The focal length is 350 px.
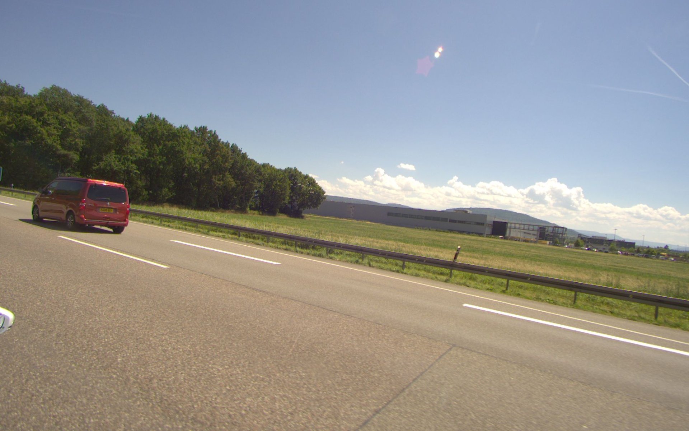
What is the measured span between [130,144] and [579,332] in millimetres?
91508

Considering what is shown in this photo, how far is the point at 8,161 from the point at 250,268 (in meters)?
81.2

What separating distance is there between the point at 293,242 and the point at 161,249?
9.10 metres

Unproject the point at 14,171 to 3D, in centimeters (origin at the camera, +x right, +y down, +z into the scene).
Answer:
(-6093, -956, 6501)

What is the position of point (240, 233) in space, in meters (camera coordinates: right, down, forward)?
(-5.99, 0.48, 20.05)

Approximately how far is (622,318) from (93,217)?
56.1ft

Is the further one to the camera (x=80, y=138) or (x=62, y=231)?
(x=80, y=138)

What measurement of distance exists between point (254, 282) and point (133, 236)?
9.08 meters

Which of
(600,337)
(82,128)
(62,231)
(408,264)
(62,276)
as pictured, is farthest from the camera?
(82,128)

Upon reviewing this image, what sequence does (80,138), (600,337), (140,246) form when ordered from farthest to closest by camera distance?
(80,138) → (140,246) → (600,337)

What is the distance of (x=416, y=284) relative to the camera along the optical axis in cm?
1106

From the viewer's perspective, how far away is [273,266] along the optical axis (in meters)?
10.9

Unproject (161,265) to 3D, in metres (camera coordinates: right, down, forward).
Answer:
(-4.44, 0.94, 8.52)

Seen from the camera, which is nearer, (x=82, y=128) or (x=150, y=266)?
(x=150, y=266)

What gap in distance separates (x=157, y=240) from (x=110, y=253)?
523 centimetres

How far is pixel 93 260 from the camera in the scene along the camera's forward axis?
26.6ft

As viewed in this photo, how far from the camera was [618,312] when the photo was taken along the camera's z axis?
34.1 ft

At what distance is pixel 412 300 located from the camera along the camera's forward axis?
833 cm

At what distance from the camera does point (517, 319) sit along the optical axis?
302 inches

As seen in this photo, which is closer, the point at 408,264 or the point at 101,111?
the point at 408,264

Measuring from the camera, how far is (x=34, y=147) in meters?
60.4

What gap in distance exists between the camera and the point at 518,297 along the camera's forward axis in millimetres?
11220

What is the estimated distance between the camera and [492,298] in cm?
1020
